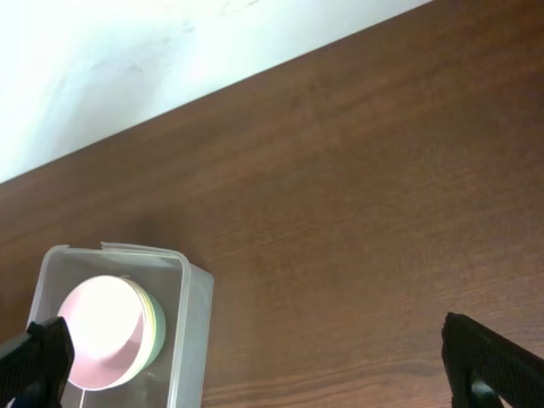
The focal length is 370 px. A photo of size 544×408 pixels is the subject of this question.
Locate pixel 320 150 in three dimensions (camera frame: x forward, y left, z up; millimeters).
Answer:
(469, -60, 68)

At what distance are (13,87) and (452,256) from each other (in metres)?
0.555

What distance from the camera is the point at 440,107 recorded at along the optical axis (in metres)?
0.448

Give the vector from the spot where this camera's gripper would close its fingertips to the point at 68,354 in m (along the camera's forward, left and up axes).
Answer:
(-0.003, 0.047, -0.005)

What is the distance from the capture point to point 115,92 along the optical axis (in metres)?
0.491

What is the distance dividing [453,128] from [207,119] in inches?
12.49

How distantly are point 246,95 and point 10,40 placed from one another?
0.948 feet

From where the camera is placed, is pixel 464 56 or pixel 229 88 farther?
pixel 229 88

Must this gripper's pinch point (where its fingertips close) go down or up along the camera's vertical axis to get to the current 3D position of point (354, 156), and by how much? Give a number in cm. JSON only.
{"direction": "up", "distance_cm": 9.2}

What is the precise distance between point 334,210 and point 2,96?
445 millimetres

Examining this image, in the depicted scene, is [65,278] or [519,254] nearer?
[519,254]

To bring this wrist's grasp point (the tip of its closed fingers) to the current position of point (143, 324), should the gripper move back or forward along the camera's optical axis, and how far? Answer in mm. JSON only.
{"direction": "forward", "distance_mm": 292}

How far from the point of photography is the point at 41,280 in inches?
15.65

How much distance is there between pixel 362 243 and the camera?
0.423 metres

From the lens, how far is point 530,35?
44.7cm

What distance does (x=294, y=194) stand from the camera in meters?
0.460

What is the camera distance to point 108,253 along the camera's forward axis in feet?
1.328

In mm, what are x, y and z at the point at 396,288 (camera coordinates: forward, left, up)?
(400, -131, -90)

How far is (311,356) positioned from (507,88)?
37.5 centimetres

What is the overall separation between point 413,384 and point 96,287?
353mm

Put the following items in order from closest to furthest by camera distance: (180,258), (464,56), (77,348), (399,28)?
(180,258) < (77,348) < (464,56) < (399,28)

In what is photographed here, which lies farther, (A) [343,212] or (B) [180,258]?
(A) [343,212]

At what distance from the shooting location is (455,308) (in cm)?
38.1

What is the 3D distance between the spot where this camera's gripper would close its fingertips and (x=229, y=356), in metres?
0.357

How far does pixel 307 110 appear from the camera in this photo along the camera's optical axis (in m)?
0.490

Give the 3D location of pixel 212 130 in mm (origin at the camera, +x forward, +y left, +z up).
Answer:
(518, 85, 104)

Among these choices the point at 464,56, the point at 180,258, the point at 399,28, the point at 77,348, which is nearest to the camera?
the point at 180,258
